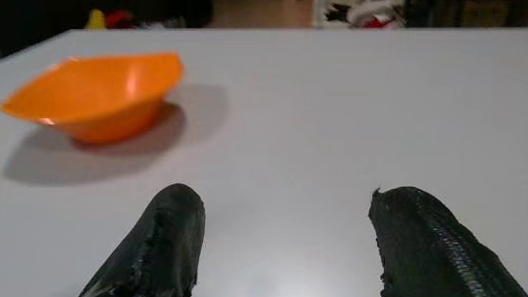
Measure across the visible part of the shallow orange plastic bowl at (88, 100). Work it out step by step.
Physical size ≈ 16.3 cm
Opposite edges: (0, 105), (163, 96)
Apparent size = sqrt((163 - 0)^2 + (105 - 96)^2) = 163 px
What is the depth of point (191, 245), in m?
0.087
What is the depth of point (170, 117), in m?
0.449
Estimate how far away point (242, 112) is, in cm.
44.2
